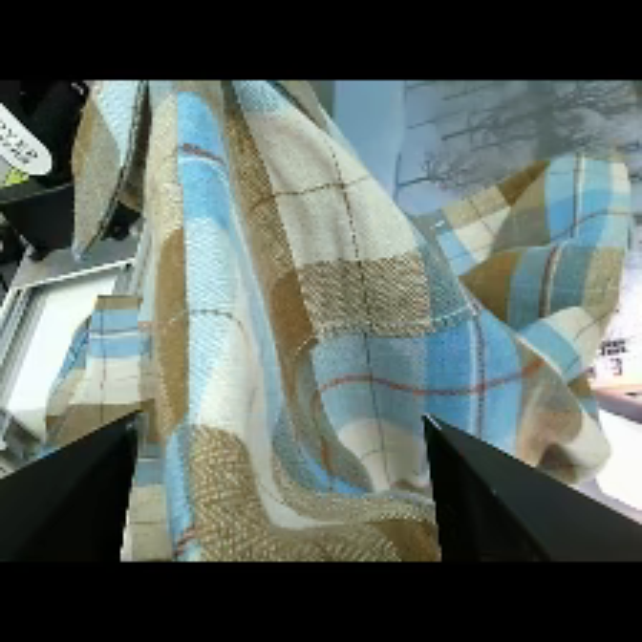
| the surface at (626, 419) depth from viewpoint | 378 mm |
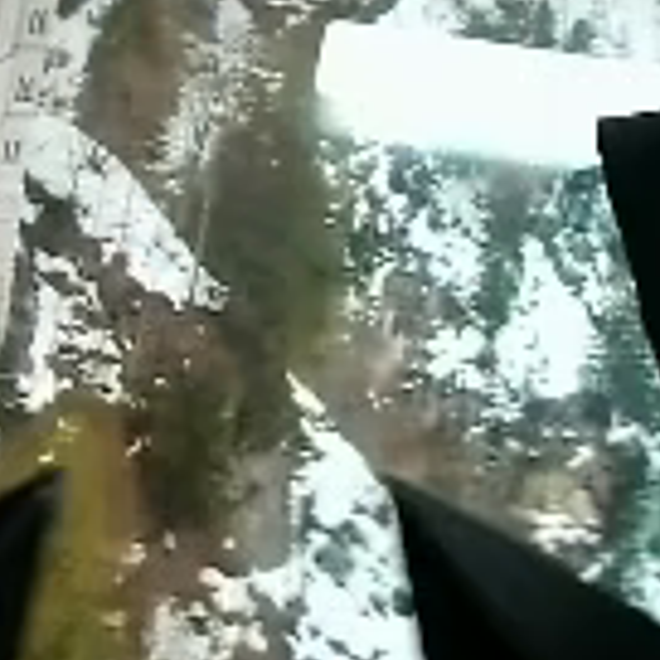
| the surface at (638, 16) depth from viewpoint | 455 mm |
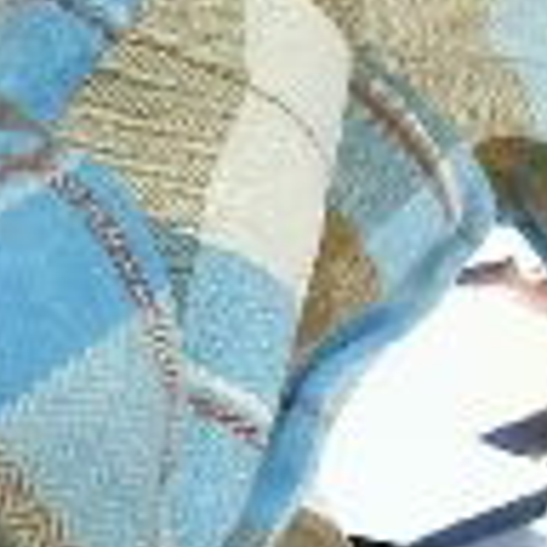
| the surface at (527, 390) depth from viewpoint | 340 mm |
